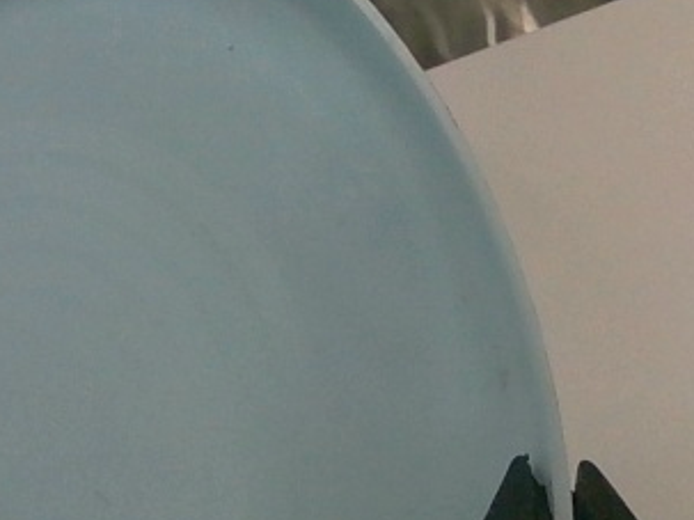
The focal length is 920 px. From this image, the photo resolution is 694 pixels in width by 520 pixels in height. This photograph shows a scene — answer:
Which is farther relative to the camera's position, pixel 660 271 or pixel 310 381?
pixel 660 271

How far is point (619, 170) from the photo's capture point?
22.48 inches

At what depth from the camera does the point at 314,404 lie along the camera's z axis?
0.394 ft

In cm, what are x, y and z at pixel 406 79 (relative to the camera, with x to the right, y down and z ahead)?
(0.6, -1.9, 9.8)

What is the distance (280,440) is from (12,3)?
0.077 metres

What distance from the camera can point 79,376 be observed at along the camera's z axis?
0.457 ft

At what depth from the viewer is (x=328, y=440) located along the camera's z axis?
0.119 metres

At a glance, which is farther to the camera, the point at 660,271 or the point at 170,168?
the point at 660,271

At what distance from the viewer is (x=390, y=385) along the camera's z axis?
114 millimetres

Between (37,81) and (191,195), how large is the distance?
33 millimetres

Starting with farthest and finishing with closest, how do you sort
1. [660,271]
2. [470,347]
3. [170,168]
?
1. [660,271]
2. [170,168]
3. [470,347]

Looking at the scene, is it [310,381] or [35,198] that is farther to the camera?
[35,198]

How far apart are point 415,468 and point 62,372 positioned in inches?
2.29

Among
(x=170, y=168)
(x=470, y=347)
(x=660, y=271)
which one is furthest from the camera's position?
(x=660, y=271)

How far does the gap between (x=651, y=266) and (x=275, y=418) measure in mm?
416

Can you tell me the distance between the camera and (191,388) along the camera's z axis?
130 mm

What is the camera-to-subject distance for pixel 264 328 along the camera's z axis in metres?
0.125

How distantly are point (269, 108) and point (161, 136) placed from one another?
0.062ft

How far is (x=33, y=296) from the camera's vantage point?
14.4 cm

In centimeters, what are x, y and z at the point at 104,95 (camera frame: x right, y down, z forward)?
(-3.4, -2.4, 13.8)

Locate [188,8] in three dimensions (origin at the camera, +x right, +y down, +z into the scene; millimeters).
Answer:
(-21, -34, 128)

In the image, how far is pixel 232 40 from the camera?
12.5 cm
